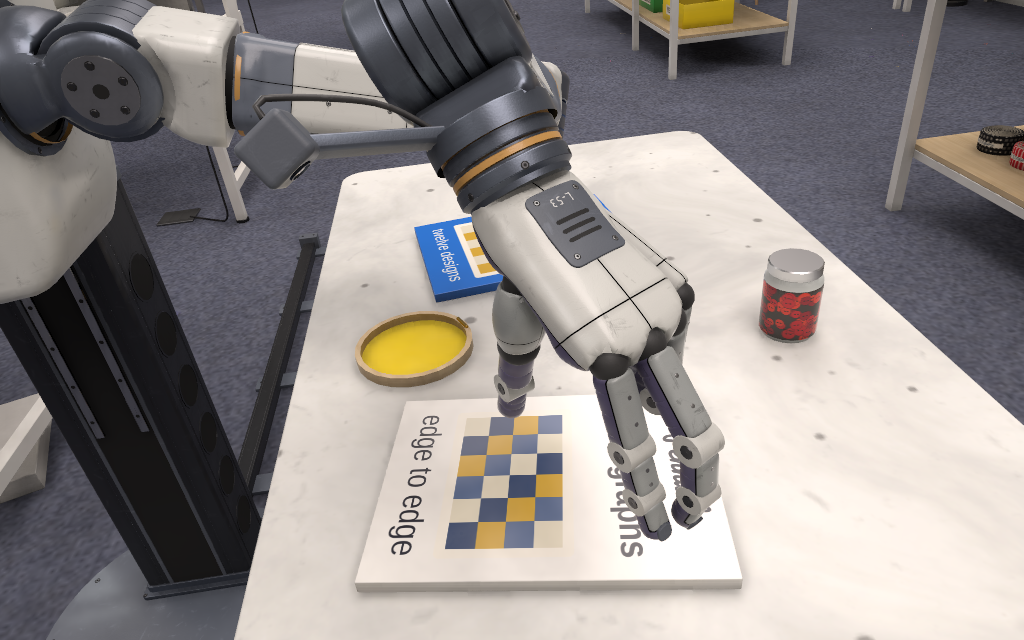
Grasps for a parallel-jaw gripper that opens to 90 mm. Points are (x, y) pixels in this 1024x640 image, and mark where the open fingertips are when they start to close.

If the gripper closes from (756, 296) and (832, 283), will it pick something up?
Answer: Yes

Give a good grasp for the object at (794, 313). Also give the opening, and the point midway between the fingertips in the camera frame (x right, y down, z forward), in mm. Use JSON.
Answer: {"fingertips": [[752, 283], [833, 292]], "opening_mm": 78, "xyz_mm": [289, -33, 728]}

